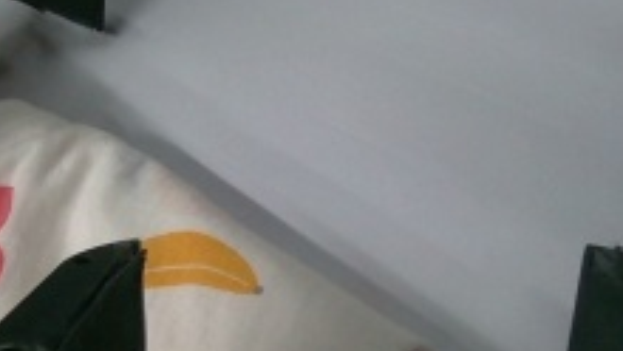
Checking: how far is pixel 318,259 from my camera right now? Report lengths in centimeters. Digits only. 13.9
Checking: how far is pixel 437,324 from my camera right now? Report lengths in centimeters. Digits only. 12.0
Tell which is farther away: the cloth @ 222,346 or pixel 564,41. pixel 564,41
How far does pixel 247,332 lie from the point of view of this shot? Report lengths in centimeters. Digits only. 11.7
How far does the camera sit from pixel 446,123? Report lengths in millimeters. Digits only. 143
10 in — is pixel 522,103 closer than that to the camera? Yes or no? Yes.
